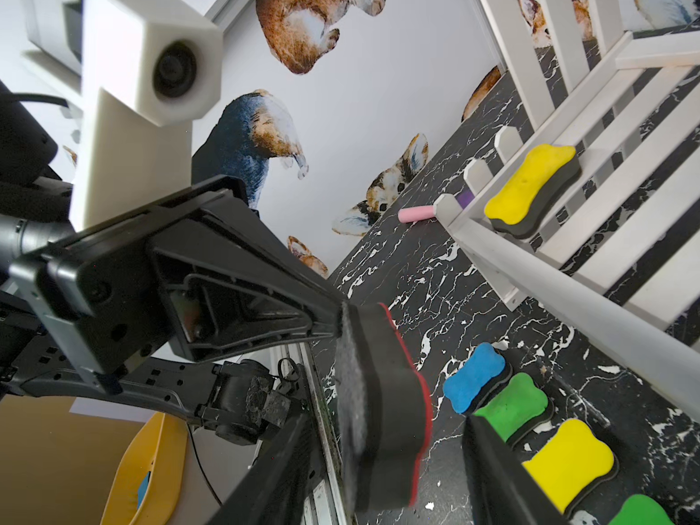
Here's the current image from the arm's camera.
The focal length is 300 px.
gripper approach distance the yellow foam eraser located at (576, 458): 8.1 cm.
hand-cam up/down offset from the tool axis to the yellow foam eraser located at (576, 458): Down 14.1 cm.
lateral move to align with the yellow foam eraser located at (576, 458): Right 14.3 cm.
